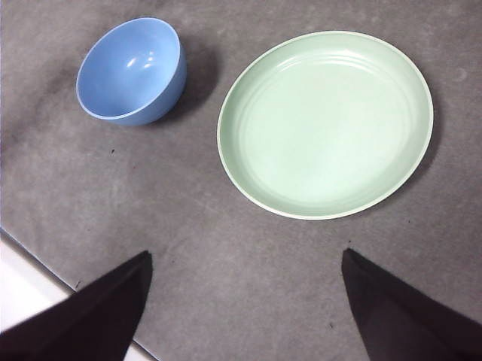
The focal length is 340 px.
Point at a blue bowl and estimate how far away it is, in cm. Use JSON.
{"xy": [131, 78], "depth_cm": 43.4}
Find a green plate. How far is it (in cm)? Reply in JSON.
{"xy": [325, 123], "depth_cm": 34.2}
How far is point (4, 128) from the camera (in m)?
0.500
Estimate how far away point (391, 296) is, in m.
0.087
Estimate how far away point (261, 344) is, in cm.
29.4
